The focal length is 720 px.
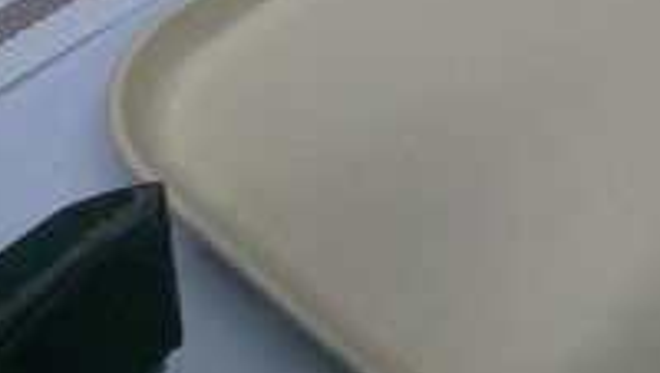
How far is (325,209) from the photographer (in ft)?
0.51

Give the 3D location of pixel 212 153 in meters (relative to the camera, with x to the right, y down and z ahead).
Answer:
(-0.025, -0.007, 0.166)

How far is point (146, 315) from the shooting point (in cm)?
8.6

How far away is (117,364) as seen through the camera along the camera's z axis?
0.262 ft

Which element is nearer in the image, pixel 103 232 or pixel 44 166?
pixel 103 232

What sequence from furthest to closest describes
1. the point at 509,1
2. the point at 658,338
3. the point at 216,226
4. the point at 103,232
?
the point at 509,1 → the point at 216,226 → the point at 658,338 → the point at 103,232

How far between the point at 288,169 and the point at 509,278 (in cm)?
5.4

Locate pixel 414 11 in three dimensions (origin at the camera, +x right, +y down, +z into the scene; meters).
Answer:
(0.022, -0.045, 0.183)

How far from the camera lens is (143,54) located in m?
0.17

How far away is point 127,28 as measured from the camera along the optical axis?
191 mm

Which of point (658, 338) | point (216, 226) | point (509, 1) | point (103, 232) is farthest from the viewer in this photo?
point (509, 1)

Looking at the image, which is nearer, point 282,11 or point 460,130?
point 460,130

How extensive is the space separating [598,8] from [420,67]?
0.170 feet

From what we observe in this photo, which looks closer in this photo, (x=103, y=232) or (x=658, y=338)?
(x=103, y=232)

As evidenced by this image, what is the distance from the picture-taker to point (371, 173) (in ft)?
0.52

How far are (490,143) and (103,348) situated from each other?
10.4cm

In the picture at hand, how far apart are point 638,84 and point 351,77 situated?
0.230 feet

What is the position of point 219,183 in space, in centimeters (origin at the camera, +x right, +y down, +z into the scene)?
(-2.3, -0.1, 16.2)

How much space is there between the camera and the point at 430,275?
0.477 feet

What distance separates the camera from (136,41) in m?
0.17

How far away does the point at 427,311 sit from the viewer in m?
0.14

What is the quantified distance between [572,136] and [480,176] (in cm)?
2.5
